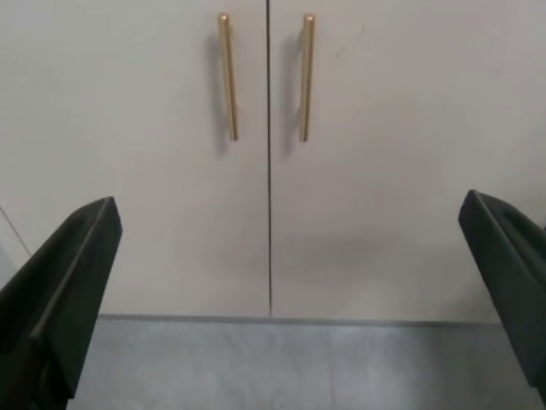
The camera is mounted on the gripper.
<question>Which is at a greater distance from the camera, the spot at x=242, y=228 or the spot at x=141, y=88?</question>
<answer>spot at x=242, y=228</answer>
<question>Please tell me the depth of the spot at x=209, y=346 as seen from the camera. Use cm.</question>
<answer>92.7</answer>
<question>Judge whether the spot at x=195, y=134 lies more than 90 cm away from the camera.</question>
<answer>Nope</answer>
